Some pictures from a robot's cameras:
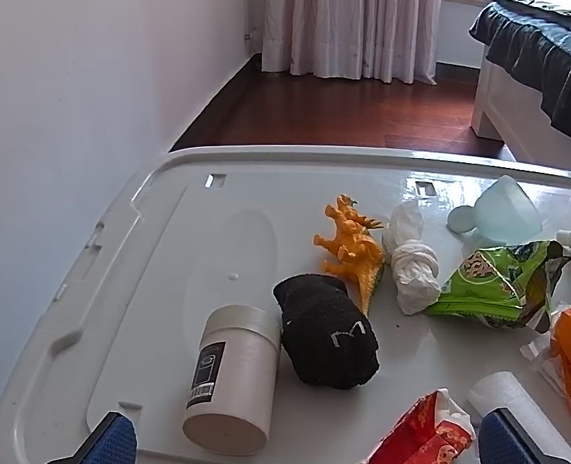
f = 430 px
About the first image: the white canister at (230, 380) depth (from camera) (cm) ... 20.9
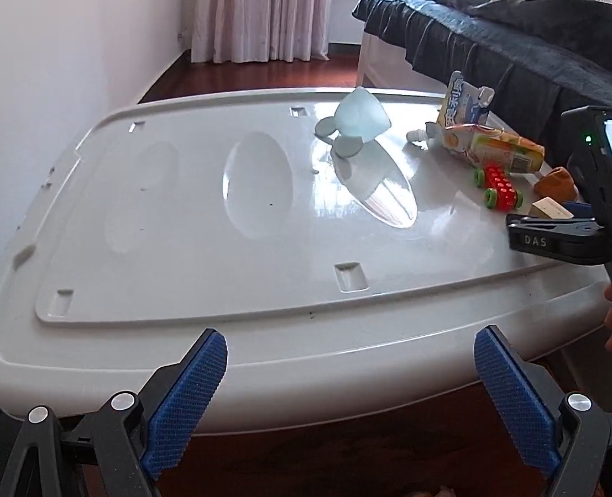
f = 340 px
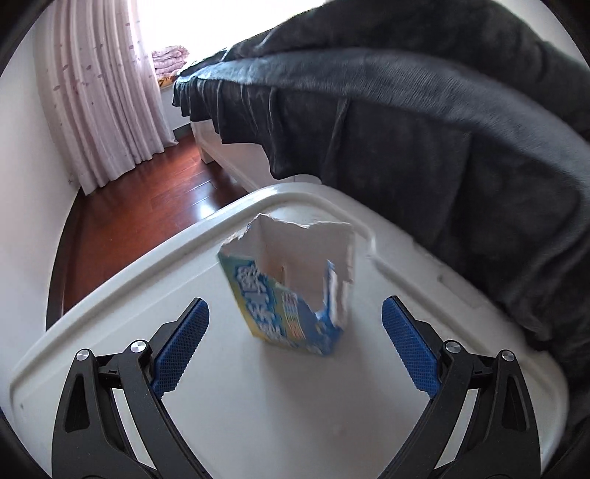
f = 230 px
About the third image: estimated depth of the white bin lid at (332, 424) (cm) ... 10.3
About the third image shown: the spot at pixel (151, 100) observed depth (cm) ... 110.2
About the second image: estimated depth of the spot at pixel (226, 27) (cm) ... 160.9
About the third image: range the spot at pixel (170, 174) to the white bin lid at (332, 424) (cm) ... 135.0
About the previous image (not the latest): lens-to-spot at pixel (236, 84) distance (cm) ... 154.5
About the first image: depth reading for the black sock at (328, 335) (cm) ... 23.5
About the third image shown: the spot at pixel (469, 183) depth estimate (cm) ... 12.7
